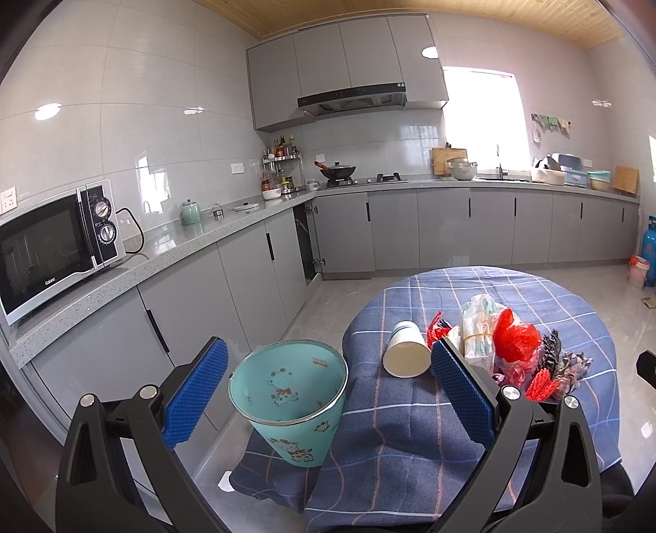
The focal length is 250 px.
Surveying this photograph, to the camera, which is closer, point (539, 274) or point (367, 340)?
point (367, 340)

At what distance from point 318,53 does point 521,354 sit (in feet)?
8.278

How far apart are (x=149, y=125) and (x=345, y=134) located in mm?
1794

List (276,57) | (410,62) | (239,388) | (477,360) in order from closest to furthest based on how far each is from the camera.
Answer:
1. (477,360)
2. (239,388)
3. (410,62)
4. (276,57)

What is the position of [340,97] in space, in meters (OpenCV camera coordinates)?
(0.098, -1.387, 1.697)

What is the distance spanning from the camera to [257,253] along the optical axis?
118.2cm

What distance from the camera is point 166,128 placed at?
1.122 metres

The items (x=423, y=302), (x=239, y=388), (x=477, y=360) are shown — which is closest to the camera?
(x=477, y=360)

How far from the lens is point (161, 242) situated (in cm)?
84.4

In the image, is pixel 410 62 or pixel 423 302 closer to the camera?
pixel 423 302

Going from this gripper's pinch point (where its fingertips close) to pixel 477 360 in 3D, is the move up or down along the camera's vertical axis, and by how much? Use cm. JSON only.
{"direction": "down", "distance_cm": 8.3}

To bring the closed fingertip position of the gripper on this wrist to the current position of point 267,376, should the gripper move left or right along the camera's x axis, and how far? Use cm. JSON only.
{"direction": "left", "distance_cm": 13.4}

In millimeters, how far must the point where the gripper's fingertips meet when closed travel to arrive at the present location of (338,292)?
1880

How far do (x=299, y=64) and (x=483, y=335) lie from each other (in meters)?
2.487

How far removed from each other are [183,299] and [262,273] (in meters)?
0.532

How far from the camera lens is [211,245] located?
0.860m

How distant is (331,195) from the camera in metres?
1.946

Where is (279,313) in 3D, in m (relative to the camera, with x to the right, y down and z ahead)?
(-0.273, 0.245, 1.395)

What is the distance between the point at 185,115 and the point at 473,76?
2.625m

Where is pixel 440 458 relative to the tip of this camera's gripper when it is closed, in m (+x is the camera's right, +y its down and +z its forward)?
(0.138, 0.197, 0.092)

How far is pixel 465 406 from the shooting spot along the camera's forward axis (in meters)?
0.072

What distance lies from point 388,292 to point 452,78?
8.234 feet

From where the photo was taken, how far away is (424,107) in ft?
6.083

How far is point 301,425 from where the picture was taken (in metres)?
0.326

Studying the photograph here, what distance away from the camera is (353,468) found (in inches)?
10.98

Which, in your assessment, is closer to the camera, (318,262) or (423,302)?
(423,302)

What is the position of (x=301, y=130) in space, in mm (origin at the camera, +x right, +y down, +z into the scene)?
(-274, -1425, 2309)
